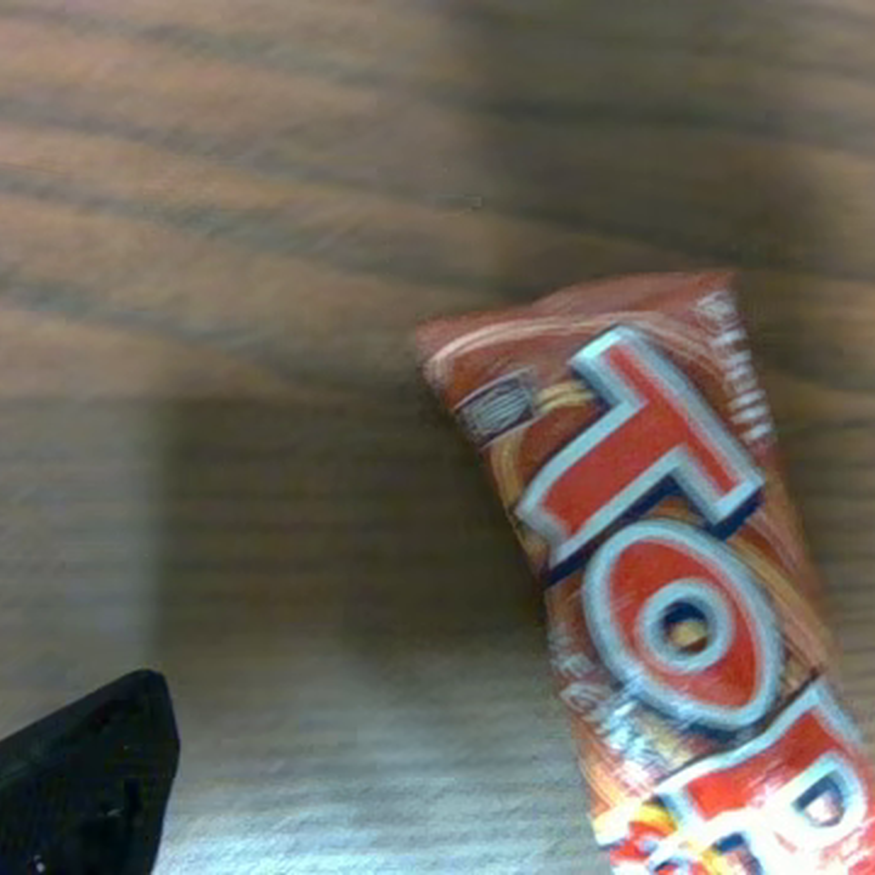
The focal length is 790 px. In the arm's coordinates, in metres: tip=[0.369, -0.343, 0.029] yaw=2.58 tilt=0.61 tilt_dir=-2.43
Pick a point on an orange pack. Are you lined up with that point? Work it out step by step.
Orange pack: at (594, 385)
Where the gripper would land if lowered straight down: (488, 669)
Offset right in the picture ~ 0.011 m
Offset up in the picture ~ 0.044 m
Picture right, in the arm's axes = (cos(yaw), sin(yaw)) = (cos(2.58), sin(2.58)) = (-0.846, 0.533)
Picture up, in the arm's axes = (-sin(yaw), cos(yaw)) = (-0.533, -0.846)
Move = offset right * picture right + offset up * picture up = 0.011 * (-0.846, 0.533) + 0.044 * (-0.533, -0.846) = (-0.033, -0.031) m
New position = tip + move = (0.369, -0.343) + (-0.033, -0.031) = (0.336, -0.374) m
Distance to move = sqrt((-0.033)**2 + (-0.031)**2) = 0.045 m
Lined up (within 0.02 m)? 0.045 >= 0.02, so no
